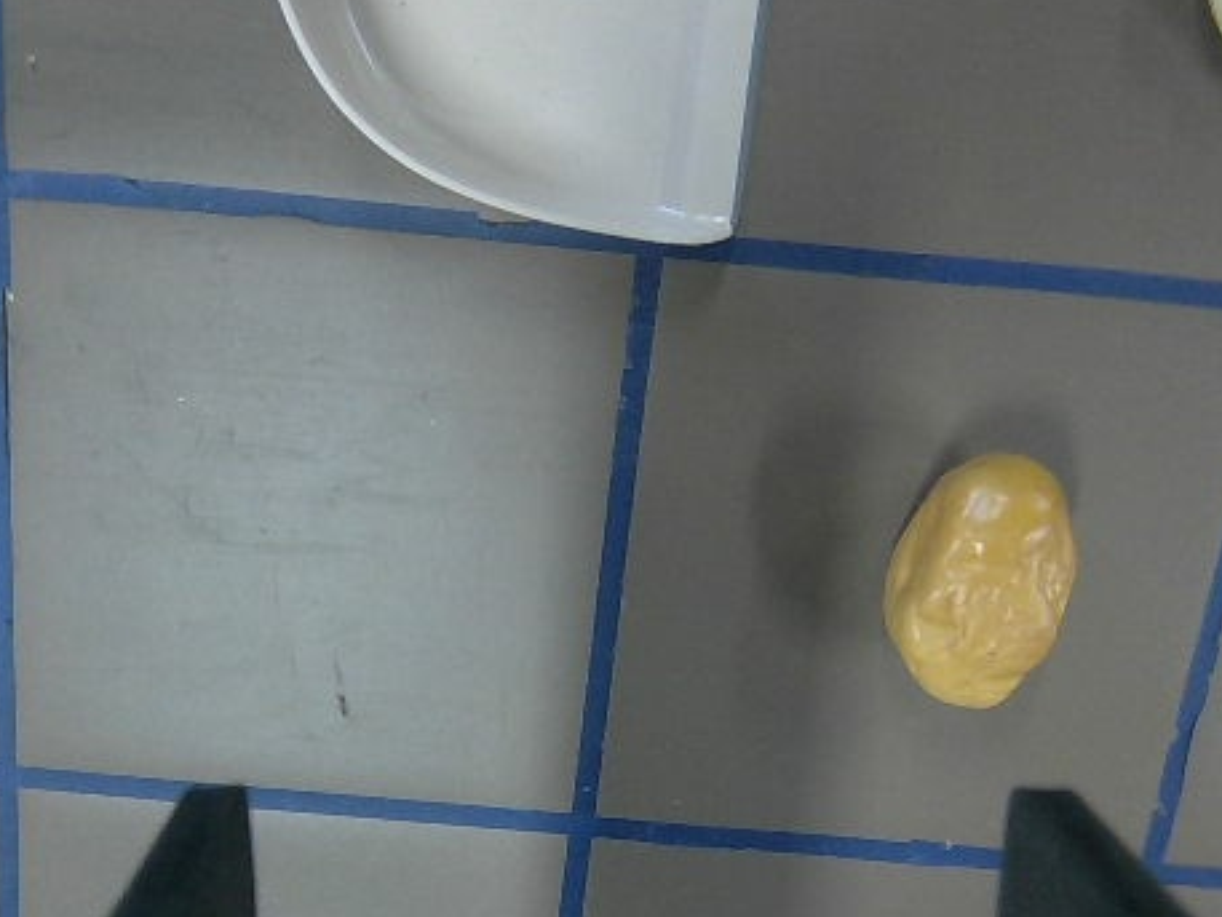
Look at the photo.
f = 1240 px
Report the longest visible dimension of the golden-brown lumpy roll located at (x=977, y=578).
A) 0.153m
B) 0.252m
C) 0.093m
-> C
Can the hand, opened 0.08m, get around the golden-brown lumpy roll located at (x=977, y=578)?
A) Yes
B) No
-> A
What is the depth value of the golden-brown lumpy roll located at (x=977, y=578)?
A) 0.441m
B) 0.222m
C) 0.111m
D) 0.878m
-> A
